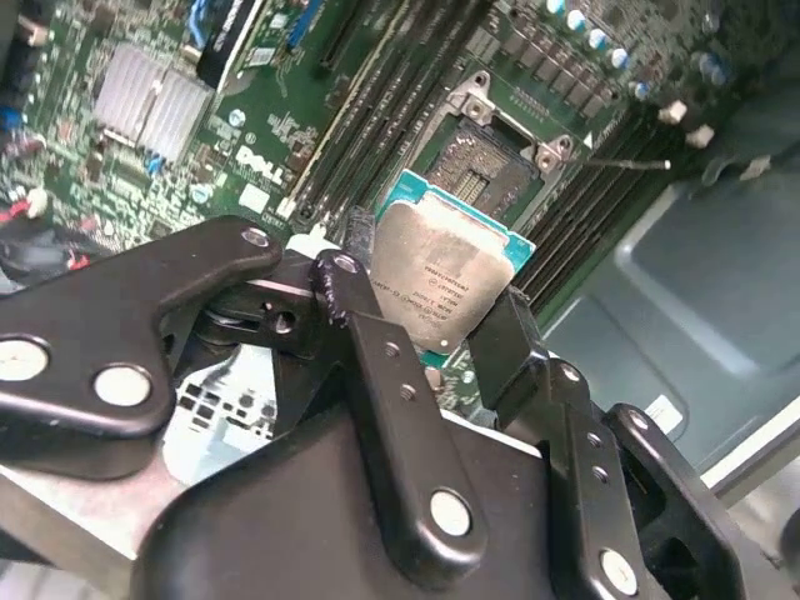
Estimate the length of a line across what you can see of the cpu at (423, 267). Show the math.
True size ≈ 4.1 cm
Endpoints: (375, 237), (489, 309)
Apparent size = √((489 - 375)² + (309 - 237)²) = 135 px
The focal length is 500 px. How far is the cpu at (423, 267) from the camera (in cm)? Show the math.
Distance = focal length · true size / apparent size = 500 · 4.1 / 135 = 15.2 cm
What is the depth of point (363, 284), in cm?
10.5
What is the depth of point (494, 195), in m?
0.27
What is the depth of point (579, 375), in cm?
12.0
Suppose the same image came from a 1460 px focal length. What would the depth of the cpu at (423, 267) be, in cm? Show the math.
Distance = focal length · true size / apparent size = 1460 · 4.1 / 135 = 44.3 cm
